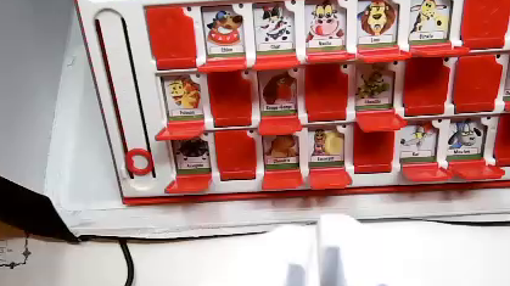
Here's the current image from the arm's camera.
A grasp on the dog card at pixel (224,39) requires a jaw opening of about 2.3 cm.
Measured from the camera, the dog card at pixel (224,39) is 26.8 cm away.
